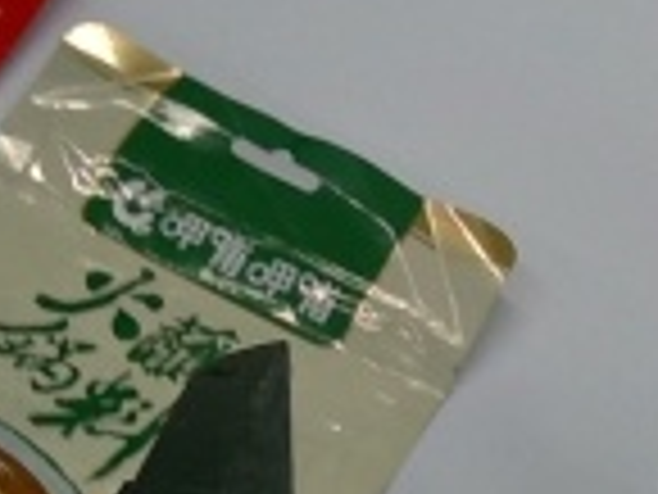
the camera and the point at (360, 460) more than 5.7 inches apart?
yes

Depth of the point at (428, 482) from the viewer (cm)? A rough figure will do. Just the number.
20

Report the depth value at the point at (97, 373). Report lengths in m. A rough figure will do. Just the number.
0.20

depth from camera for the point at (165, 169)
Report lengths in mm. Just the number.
247

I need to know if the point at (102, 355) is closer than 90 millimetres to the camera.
no

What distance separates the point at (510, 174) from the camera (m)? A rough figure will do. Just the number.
0.28

